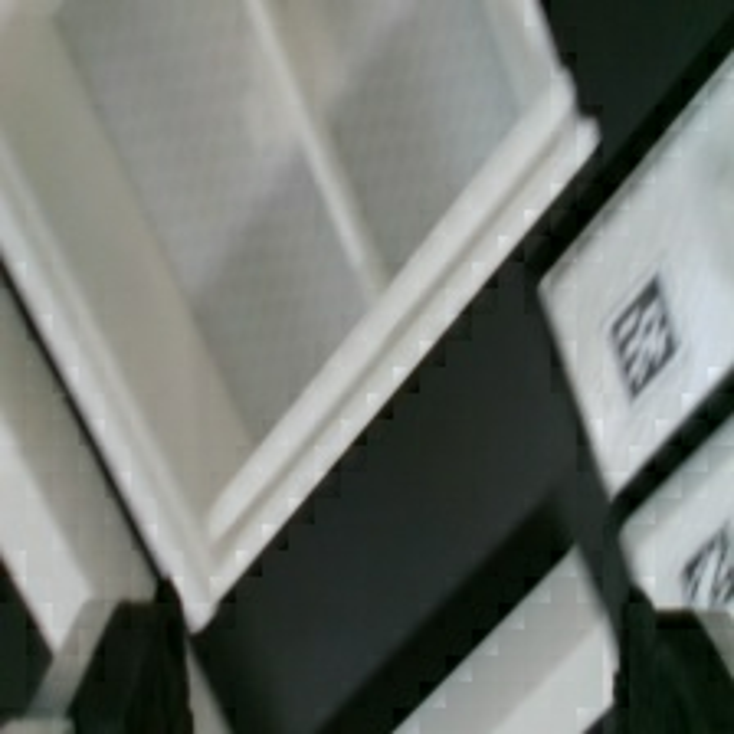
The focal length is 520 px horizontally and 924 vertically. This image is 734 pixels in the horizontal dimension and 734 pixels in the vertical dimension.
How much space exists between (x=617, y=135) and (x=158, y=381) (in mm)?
169

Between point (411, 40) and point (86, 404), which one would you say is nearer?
point (86, 404)

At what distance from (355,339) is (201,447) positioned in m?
0.058

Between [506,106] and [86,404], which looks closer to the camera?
[86,404]

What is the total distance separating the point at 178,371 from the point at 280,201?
0.051 metres

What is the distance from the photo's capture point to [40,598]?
18.8 centimetres

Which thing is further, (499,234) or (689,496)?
(689,496)

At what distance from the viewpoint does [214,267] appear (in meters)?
0.196

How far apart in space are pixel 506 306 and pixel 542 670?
0.080 metres

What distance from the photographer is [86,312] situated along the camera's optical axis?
0.144 metres

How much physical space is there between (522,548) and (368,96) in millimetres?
123

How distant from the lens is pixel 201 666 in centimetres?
22.7

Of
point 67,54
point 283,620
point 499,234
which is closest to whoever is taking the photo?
point 499,234

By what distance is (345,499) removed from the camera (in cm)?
21.5

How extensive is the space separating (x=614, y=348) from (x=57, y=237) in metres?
0.186

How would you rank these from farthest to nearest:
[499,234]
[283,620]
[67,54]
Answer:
[283,620], [67,54], [499,234]

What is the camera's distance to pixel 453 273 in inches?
5.83

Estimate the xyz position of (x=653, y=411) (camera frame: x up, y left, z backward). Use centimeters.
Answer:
(-1.1, -10.8, -20.0)

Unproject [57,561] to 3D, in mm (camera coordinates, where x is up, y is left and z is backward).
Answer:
(-41, 113, -187)

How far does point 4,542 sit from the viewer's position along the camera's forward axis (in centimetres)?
18.4

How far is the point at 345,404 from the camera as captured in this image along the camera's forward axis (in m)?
0.153

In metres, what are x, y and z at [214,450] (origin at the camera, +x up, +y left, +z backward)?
(-0.017, 0.054, -0.177)

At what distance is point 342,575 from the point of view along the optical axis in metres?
0.221
